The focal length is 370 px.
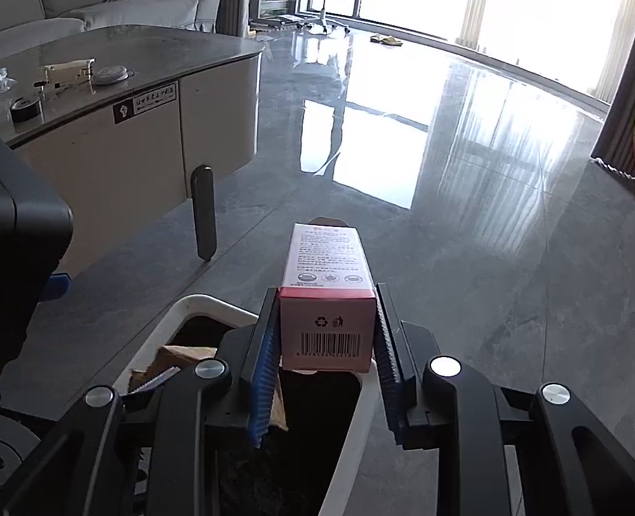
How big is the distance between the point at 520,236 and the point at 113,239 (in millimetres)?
995

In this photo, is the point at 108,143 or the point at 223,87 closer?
the point at 108,143

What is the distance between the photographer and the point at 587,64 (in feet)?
7.977

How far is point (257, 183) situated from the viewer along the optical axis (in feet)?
3.285

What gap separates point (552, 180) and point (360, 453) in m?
1.435

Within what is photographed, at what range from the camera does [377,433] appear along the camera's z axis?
52.0cm

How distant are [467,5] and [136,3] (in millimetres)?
2936

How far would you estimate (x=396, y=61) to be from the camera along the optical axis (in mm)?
2386

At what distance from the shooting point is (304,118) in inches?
54.92

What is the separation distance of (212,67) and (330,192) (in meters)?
0.549

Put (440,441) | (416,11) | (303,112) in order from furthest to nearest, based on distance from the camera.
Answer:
(416,11)
(303,112)
(440,441)

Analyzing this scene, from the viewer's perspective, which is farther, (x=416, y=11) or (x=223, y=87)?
(x=416, y=11)

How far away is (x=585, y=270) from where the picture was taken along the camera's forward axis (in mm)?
853

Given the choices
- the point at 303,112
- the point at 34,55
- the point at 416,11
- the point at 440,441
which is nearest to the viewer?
the point at 440,441

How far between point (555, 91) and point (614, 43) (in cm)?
83.7

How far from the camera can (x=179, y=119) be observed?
522mm

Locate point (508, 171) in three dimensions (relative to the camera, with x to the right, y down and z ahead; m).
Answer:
(0.732, -0.315, 1.256)

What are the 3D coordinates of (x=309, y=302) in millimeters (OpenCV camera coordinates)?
(-2, 12, 102)

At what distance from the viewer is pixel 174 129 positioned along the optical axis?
0.521 m

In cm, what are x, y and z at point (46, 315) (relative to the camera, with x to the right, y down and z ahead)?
(-54.5, 13.5, 59.5)

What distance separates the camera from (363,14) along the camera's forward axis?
334.7 centimetres

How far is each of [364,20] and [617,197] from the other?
323.0cm
